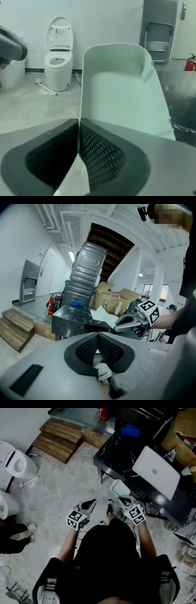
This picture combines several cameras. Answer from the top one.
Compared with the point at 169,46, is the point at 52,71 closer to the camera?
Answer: yes
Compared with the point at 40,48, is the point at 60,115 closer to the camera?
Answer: yes
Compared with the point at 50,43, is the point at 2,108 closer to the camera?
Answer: yes
